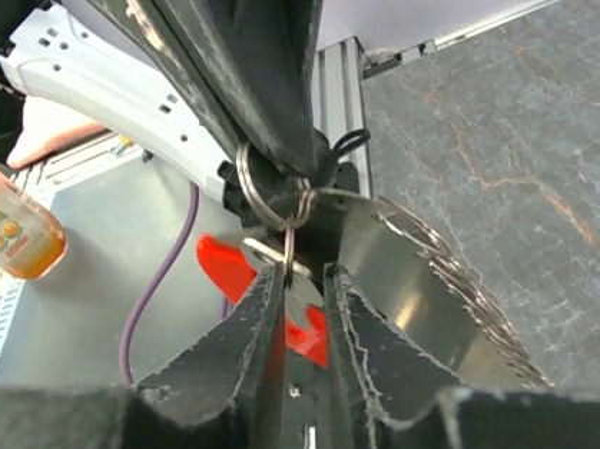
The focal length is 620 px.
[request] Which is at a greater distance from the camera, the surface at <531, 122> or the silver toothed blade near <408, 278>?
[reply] That's the surface at <531, 122>.
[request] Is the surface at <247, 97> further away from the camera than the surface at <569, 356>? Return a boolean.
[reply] false
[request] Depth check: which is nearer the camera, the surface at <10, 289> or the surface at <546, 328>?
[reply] The surface at <546, 328> sits closer.
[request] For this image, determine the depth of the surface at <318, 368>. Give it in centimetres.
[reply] I'd estimate 49.7 centimeters.
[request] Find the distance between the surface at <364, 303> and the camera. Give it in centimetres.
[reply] 11.5 centimeters or so.
